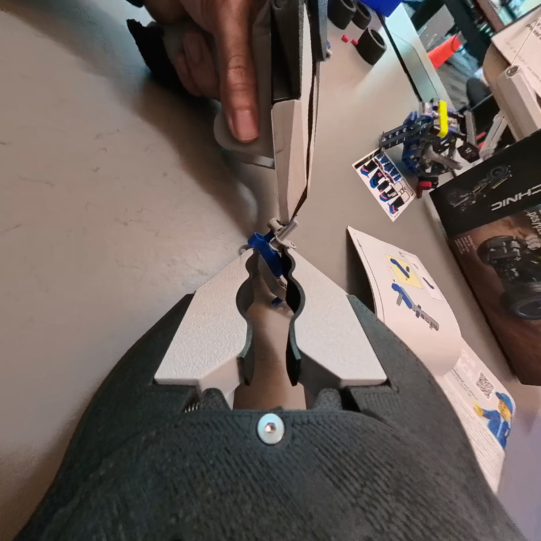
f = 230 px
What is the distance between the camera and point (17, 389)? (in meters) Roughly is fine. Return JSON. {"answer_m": 0.09}
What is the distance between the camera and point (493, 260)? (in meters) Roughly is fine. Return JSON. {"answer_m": 0.26}
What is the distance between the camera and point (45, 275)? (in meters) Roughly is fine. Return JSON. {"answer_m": 0.11}
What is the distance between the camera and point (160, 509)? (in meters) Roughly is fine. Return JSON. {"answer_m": 0.04}
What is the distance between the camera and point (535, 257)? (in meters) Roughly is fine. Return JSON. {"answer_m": 0.24}
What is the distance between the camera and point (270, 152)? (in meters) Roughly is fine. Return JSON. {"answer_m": 0.13}
